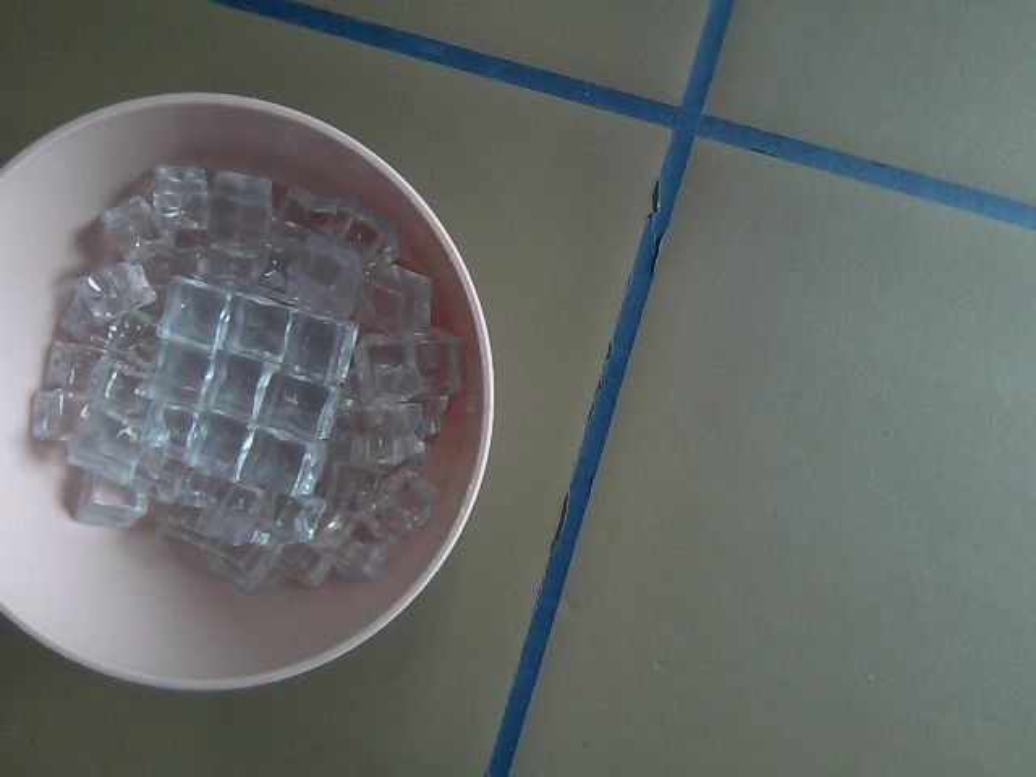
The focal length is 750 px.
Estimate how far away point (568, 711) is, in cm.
34.5
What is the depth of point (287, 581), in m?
0.308
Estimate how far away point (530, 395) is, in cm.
34.3
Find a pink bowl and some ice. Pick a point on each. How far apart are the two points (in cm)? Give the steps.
Pink bowl: at (127, 602), depth ≈ 29.1 cm
Ice: at (109, 502), depth ≈ 30.3 cm
Offset across the image ≈ 4.0 cm
Depth offset = 30.3 − 29.1 = 1.2 cm
Distance = √(offset across the image² + depth offset²) = √(4.0² + 1.2²) = 4.2 cm
